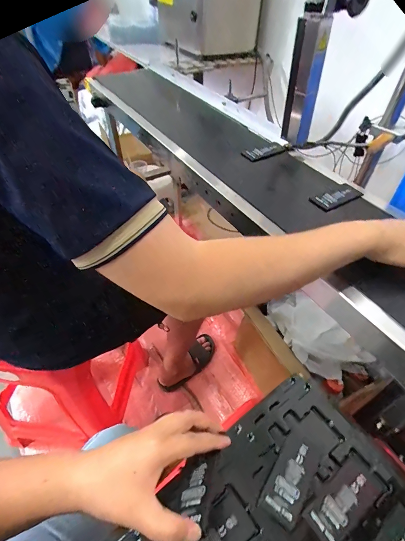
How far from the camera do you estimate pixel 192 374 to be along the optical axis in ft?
3.70

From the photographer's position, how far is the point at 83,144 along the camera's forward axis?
29.5cm

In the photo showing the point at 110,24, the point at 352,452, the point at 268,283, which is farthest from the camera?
the point at 110,24

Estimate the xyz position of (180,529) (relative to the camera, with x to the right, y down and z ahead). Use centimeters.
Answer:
(-1.8, 21.4, 25.1)

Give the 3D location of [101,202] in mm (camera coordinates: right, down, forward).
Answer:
(-153, -103, 461)

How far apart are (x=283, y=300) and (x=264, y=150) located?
0.49m

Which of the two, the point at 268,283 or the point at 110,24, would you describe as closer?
the point at 268,283

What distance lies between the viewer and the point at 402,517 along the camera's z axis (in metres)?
0.34

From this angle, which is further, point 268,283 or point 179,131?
point 179,131

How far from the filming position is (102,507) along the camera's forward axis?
25.8cm

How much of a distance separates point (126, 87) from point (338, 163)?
0.72 m

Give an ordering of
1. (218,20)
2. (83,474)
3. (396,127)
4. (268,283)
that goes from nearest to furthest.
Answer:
(83,474), (268,283), (396,127), (218,20)

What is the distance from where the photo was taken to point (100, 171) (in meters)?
0.39

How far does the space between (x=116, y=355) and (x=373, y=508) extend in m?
0.94

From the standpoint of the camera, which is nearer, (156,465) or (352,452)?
(156,465)

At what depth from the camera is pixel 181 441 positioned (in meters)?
0.29

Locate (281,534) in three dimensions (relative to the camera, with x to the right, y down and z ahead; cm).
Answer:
(8.4, 27.8, 32.0)

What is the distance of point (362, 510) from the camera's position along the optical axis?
339mm

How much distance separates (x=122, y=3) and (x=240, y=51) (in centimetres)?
61.1

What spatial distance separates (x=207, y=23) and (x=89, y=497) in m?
1.39

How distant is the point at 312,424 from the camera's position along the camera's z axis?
396 mm

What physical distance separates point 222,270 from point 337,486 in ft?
0.94

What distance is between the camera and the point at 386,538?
323 mm
